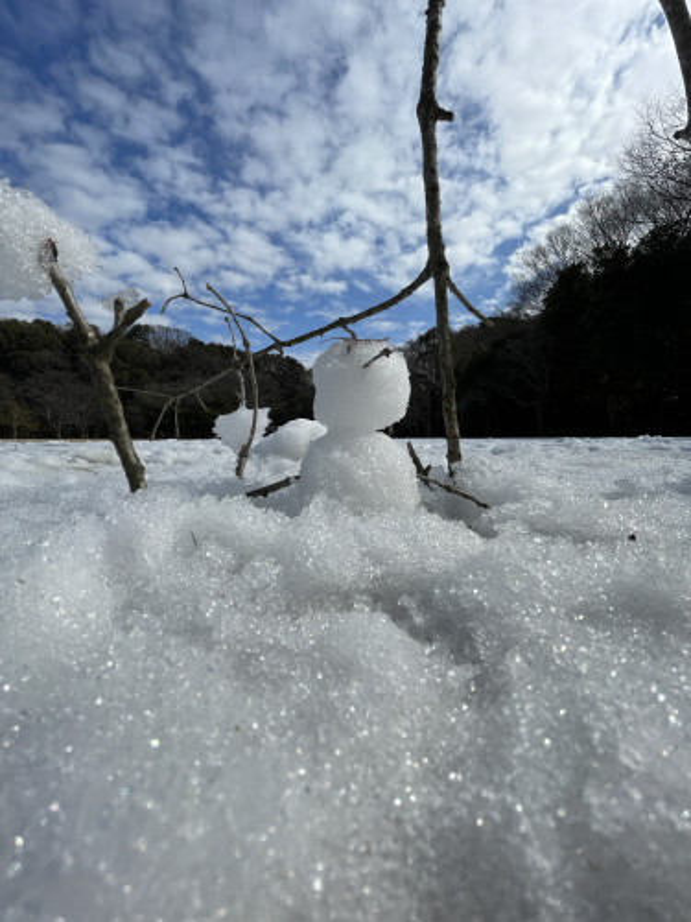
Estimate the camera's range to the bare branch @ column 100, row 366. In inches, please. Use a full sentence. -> From the viewpoint of this photo, the bare branch @ column 100, row 366 is 16.6 in away.
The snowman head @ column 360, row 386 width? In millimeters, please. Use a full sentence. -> The snowman head @ column 360, row 386 has a width of 69 mm.
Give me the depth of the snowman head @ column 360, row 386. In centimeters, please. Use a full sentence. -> Relative to the camera, the snowman head @ column 360, row 386 sits at a depth of 41.7 cm.
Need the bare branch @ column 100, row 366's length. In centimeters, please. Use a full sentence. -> Taking its longest dimension, the bare branch @ column 100, row 366 measures about 19.5 cm.
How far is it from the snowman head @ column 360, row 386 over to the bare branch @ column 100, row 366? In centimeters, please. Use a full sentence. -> As the crow flies, the snowman head @ column 360, row 386 to the bare branch @ column 100, row 366 is 19.2 cm.
